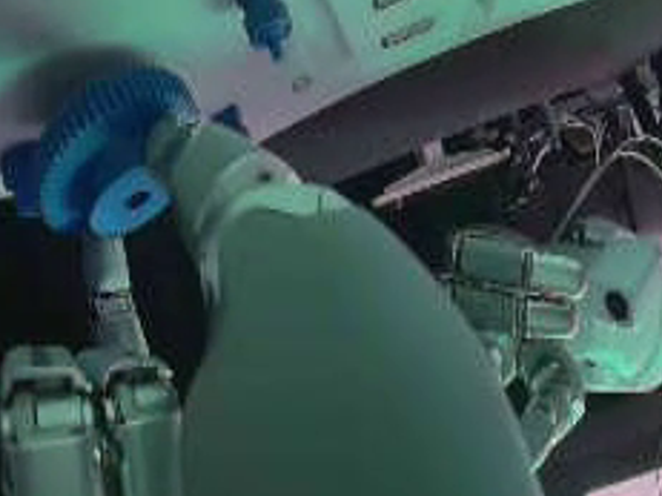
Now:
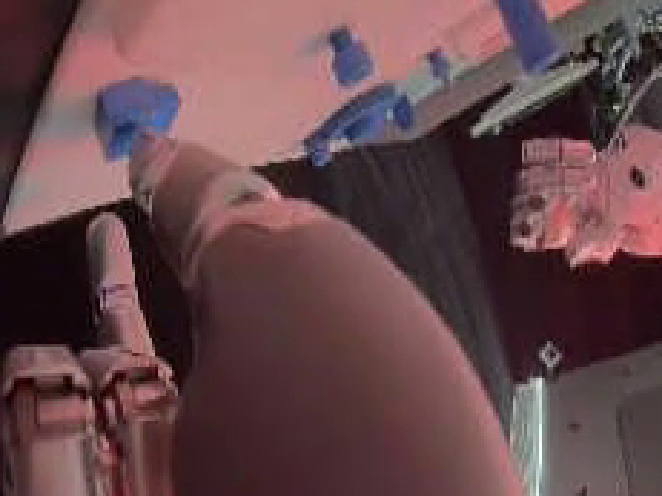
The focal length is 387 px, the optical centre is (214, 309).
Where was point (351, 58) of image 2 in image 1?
moved
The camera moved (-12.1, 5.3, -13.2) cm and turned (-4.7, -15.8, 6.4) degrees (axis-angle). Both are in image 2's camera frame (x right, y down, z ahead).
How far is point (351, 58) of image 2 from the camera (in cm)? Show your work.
Same point in image 1: it moved, so can't triangulate
Estimated depth ≈ 11.0 cm
